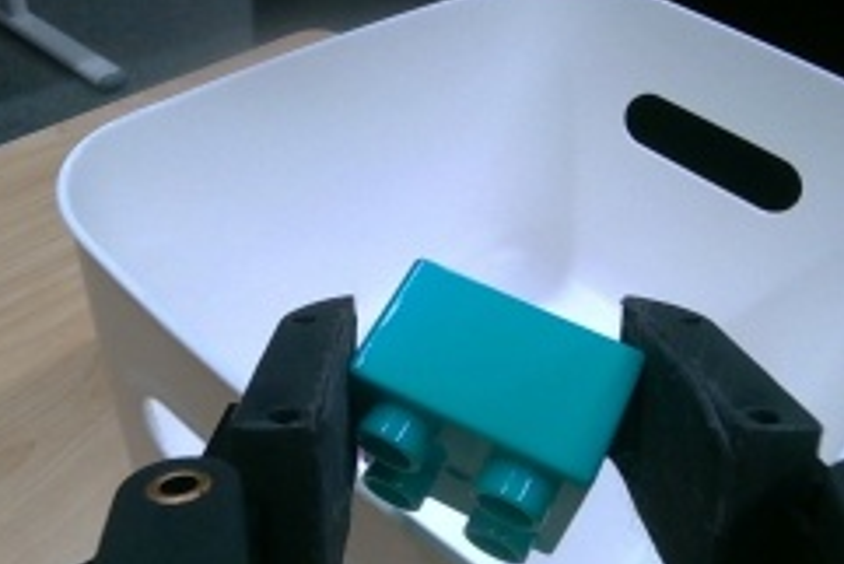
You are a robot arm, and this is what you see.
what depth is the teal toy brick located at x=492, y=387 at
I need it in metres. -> 0.090 metres
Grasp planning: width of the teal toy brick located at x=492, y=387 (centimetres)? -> 3.0 centimetres
